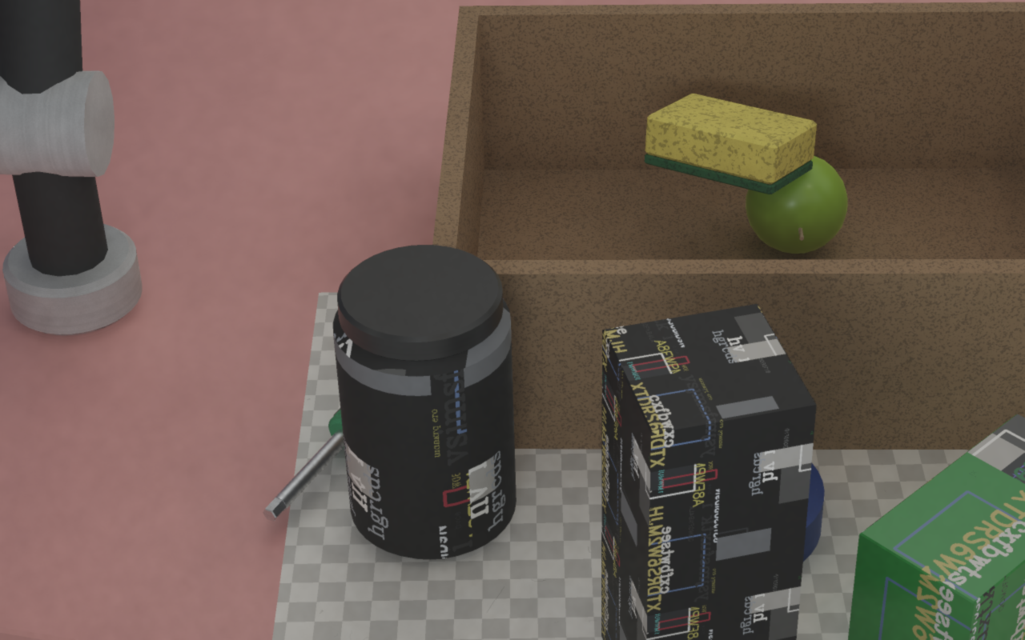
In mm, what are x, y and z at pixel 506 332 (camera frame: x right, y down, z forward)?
(-3, 6, 991)

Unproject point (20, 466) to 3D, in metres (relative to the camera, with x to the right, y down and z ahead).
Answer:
(-0.275, 0.082, 1.115)

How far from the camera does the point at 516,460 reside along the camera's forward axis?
1.11 meters

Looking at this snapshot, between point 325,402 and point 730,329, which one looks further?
point 325,402

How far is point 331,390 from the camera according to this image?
1163mm

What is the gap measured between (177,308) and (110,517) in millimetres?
191

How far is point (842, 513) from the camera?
1.07 meters

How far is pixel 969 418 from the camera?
109.3 centimetres

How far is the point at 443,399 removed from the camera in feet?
3.20

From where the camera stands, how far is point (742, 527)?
870 millimetres

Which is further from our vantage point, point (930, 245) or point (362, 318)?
point (930, 245)

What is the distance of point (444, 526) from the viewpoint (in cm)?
102.5

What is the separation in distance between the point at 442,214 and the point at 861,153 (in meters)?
0.36

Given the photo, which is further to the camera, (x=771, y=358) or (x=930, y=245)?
(x=930, y=245)

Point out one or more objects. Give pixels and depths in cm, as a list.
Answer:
- jar (426, 401): 97.5 cm

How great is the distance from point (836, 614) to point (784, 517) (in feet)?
0.51

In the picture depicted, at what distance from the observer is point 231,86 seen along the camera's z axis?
1452 millimetres

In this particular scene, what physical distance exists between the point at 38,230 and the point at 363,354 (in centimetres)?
30.4
